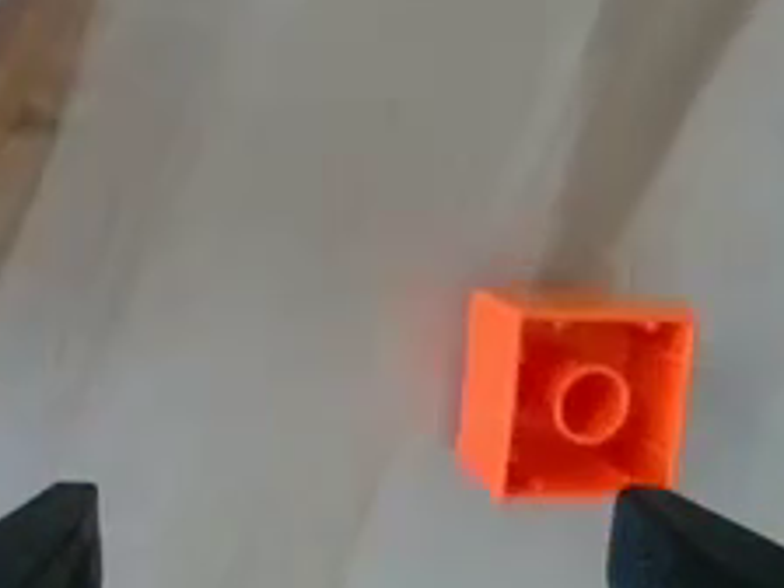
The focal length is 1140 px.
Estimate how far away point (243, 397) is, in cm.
19.6
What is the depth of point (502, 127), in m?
0.194
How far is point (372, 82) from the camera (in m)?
0.188
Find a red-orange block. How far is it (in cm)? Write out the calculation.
Location: (582, 358)
Endpoints: (463, 390), (683, 408)
Size in the image = √((683 − 463)² + (408 − 390)²) = 221 px
True size ≈ 3.6 cm
Depth = focal length × true size ÷ size in the image = 1140 × 3.6 ÷ 221 = 18.6 cm
